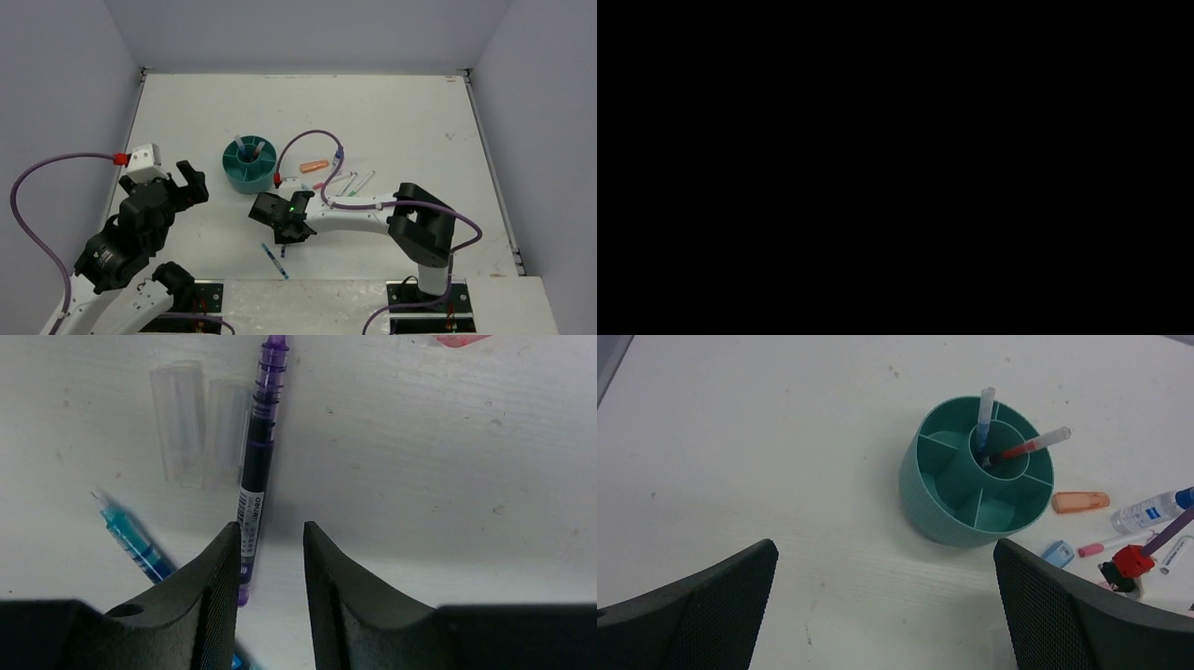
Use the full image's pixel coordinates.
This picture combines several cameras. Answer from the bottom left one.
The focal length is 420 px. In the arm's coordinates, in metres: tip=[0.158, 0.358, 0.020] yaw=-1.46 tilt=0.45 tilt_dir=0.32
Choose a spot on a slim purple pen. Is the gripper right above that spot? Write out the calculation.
Slim purple pen: pixel (261, 443)
Where the gripper would land: (277, 505)
Error right in the picture ≈ -0.005 m
Error up in the picture ≈ 0.028 m
Picture right, in the arm's axes = (cos(yaw), sin(yaw)) = (cos(-1.46), sin(-1.46)) = (0.111, -0.994)
Picture up, in the arm's axes = (-sin(yaw), cos(yaw)) = (0.994, 0.111)
Move = error right × picture right + error up × picture up = -0.005 × (0.111, -0.994) + 0.028 × (0.994, 0.111) = (0.027, 0.008) m
New position = tip + move = (0.158, 0.358) + (0.027, 0.008) = (0.185, 0.366) m
Length of the move = √(0.027² + 0.008²) = 0.028 m
Lined up (within 0.02 m)? 0.028 ≥ 0.02, so no
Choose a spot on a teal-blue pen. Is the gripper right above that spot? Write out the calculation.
Teal-blue pen: pixel (137, 537)
Where the gripper would land: (277, 505)
Error right in the picture ≈ -0.056 m
Error up in the picture ≈ -0.016 m
Picture right, in the arm's axes = (cos(yaw), sin(yaw)) = (cos(-1.46), sin(-1.46)) = (0.111, -0.994)
Picture up, in the arm's axes = (-sin(yaw), cos(yaw)) = (0.994, 0.111)
Move = error right × picture right + error up × picture up = -0.056 × (0.111, -0.994) + (-0.016) × (0.994, 0.111) = (-0.022, 0.054) m
New position = tip + move = (0.158, 0.358) + (-0.022, 0.054) = (0.136, 0.412) m
Length of the move = √((-0.022)² + 0.054²) = 0.058 m
Lined up (within 0.02 m)? 0.058 ≥ 0.02, so no
